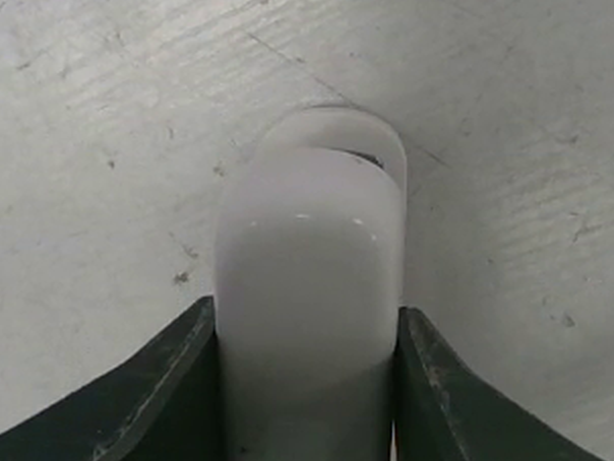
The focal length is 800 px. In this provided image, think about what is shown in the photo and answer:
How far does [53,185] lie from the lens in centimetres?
17.4

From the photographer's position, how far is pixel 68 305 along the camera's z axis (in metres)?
0.182

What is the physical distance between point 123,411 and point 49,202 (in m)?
0.093

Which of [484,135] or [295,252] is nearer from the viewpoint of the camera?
[295,252]

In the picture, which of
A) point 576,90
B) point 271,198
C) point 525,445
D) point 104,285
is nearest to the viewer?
point 525,445

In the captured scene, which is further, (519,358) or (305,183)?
(519,358)

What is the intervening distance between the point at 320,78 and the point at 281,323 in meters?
0.061

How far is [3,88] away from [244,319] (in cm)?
8.6

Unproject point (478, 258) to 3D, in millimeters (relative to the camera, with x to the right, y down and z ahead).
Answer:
(36, 6, 166)

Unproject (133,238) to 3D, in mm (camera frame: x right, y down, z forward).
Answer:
(-38, 2, 175)

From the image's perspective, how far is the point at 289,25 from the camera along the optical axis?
0.518 ft

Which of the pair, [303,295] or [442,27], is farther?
[442,27]

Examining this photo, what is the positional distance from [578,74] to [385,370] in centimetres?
7.3

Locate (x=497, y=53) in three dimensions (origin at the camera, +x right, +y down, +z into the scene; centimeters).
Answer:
(3.7, -3.4, 15.4)

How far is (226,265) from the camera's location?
11.6 centimetres

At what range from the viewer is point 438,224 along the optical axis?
165 mm

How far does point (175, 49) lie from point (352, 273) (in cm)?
7.2

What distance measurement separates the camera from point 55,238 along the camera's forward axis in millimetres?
177

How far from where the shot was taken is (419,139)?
0.527 ft

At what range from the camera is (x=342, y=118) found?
15.8cm

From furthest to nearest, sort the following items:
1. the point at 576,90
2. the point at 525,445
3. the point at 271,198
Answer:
the point at 576,90
the point at 271,198
the point at 525,445

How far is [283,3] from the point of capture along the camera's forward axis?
0.514ft

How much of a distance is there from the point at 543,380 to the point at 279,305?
8.1 centimetres
